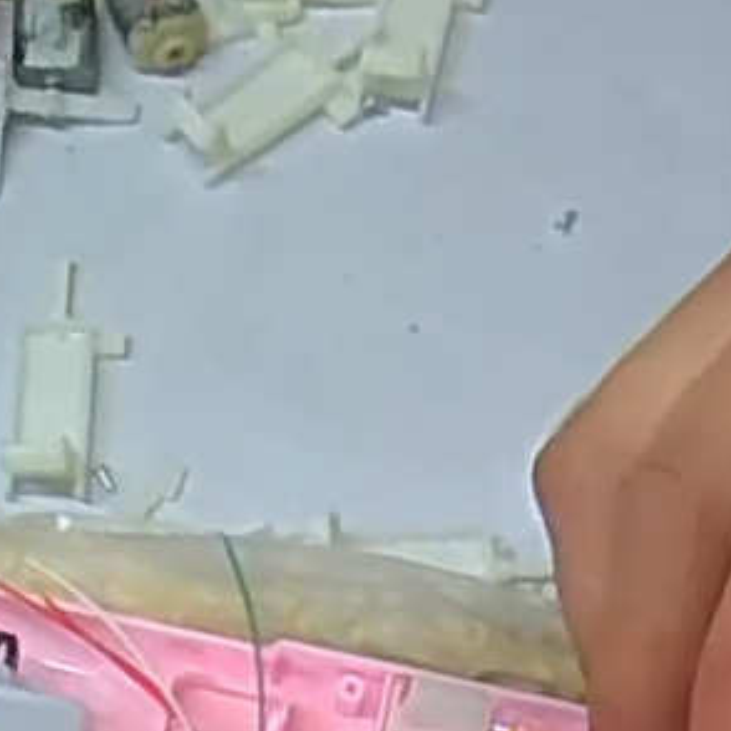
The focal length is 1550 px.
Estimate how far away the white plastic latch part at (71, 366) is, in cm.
33.9
